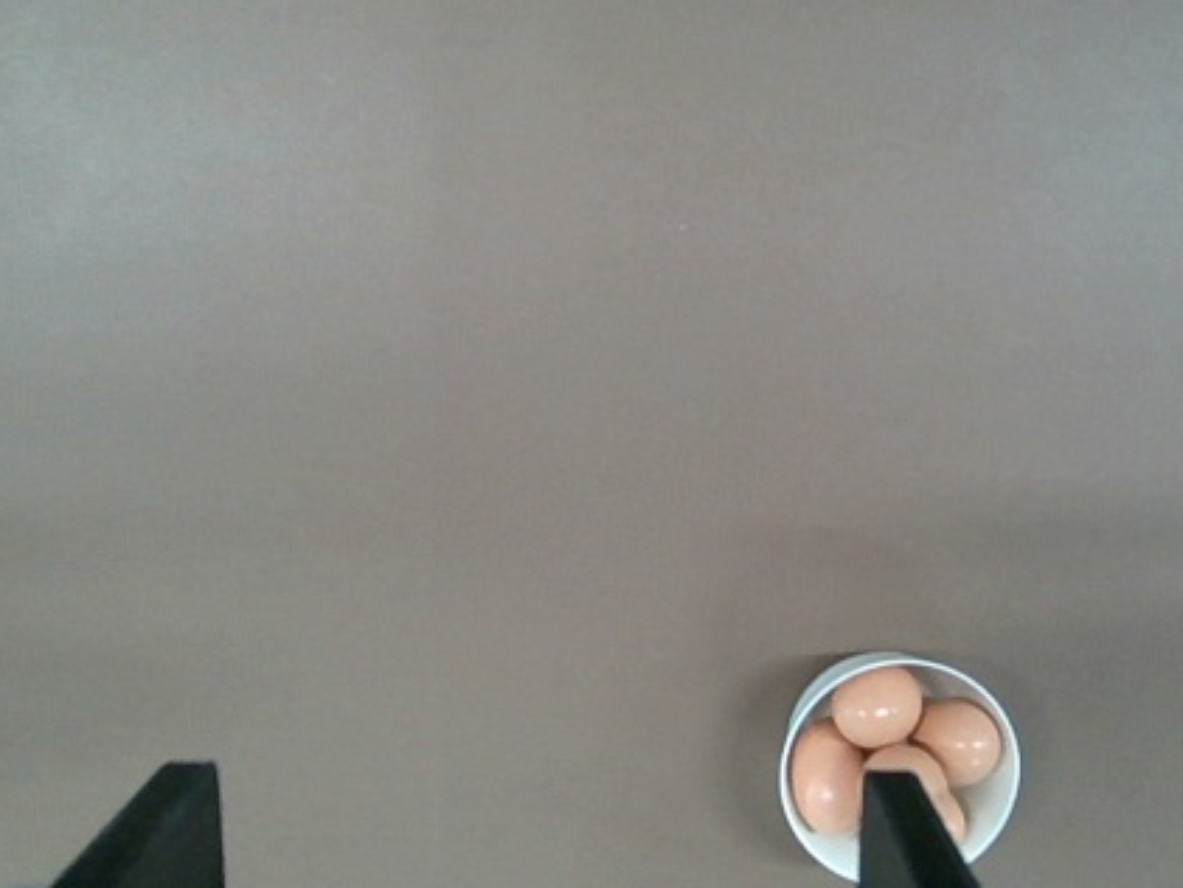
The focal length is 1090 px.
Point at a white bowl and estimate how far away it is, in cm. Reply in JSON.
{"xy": [987, 802], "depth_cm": 52.8}
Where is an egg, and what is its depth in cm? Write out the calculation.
Location: (875, 709)
Opposite edges: (834, 723), (920, 695)
Span in the image = sqrt((920 - 834)^2 + (723 - 695)^2) = 90 px
Physical span: about 4.3 cm
Depth = focal length * physical span / span in the image = 1090 * 4.3 / 90 = 52.1 cm
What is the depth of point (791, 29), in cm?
53.1
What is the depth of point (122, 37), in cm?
53.0
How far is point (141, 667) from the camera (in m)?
0.567
